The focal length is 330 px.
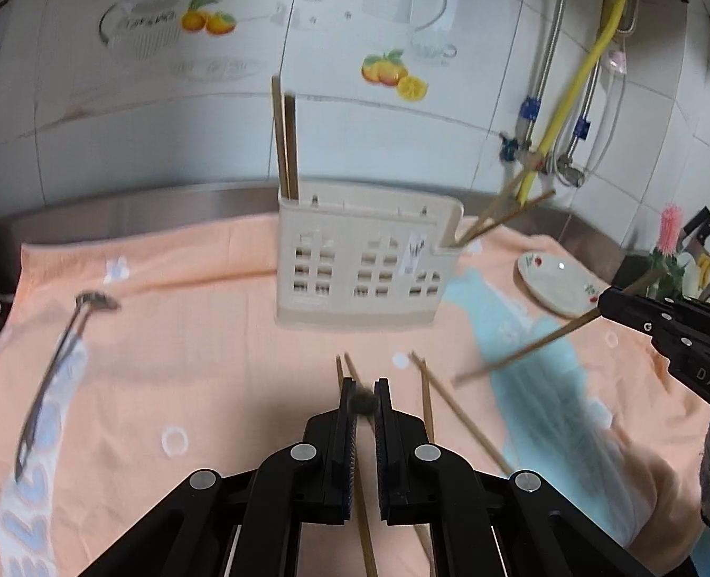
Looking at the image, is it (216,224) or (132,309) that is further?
(216,224)

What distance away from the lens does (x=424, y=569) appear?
165 millimetres

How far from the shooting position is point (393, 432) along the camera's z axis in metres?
0.083

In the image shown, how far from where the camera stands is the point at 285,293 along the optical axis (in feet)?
1.073

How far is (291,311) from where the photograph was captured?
0.340 metres

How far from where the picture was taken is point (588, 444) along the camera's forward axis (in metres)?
0.262

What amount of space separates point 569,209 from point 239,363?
2.390 feet

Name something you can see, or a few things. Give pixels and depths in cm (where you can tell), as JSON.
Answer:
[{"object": "orange towel", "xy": [193, 377], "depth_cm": 26.8}, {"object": "pink brush", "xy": [669, 228]}, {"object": "single chopstick", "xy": [365, 535], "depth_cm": 18.5}]

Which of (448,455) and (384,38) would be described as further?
(384,38)

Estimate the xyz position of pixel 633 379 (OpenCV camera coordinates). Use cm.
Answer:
(42.3, 13.1, 34.4)

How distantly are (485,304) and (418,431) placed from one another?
406 millimetres

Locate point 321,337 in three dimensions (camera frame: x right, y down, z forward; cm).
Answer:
(-3.5, 5.2, 34.3)

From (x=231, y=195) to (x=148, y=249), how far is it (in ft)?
0.418

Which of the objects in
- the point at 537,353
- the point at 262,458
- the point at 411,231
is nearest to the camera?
the point at 262,458

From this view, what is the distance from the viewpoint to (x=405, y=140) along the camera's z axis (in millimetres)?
424

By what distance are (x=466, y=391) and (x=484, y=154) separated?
1.254 ft

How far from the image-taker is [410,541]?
0.184 m

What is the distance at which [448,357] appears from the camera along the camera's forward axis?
13.81 inches
